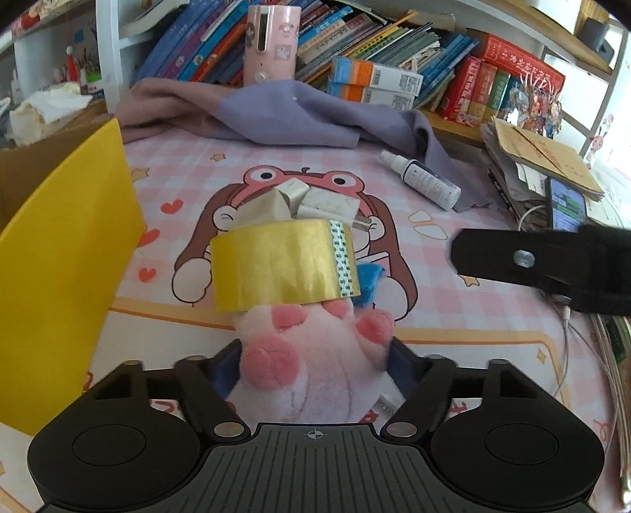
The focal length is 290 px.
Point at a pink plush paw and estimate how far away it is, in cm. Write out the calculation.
Location: (270, 362)
Endpoints: (240, 367), (299, 357)
Size in pixels = √((299 - 240)² + (367 - 357)²) = 60 px
Real size ≈ 2.3 cm
Distance from the camera = focal length × real size / size in pixels = 290 × 2.3 / 60 = 11.1 cm
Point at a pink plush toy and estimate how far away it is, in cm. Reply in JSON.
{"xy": [312, 362], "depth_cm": 11.4}
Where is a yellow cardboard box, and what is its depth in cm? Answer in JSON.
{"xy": [71, 216], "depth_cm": 13.7}
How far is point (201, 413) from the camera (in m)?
0.07
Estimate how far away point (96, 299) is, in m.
0.17
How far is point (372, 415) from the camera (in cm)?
16.8
